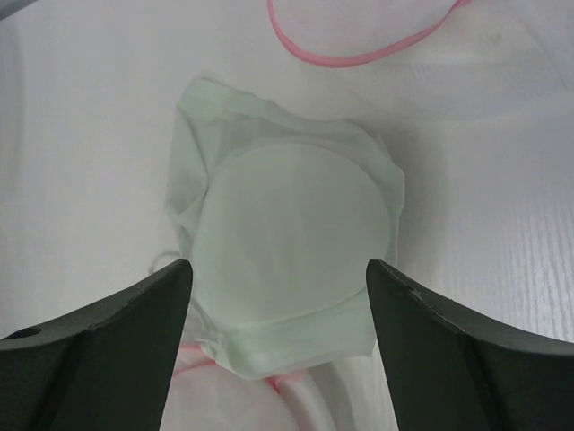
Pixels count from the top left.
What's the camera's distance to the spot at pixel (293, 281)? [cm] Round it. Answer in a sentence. From the lens, the spot at pixel (293, 281) is about 22 cm away.
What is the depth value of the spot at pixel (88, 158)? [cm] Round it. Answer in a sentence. From where the picture was taken, the spot at pixel (88, 158) is about 36 cm away.
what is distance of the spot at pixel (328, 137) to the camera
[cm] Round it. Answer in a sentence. The spot at pixel (328, 137) lies at roughly 24 cm from the camera.
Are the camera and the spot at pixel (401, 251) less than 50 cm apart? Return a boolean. True
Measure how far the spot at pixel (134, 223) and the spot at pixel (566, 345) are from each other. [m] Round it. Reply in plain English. Straight-line distance, the spot at pixel (134, 223) to the spot at pixel (566, 345): 0.34 m.
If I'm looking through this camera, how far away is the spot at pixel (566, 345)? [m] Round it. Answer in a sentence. In camera coordinates, the spot at pixel (566, 345) has a depth of 0.07 m.
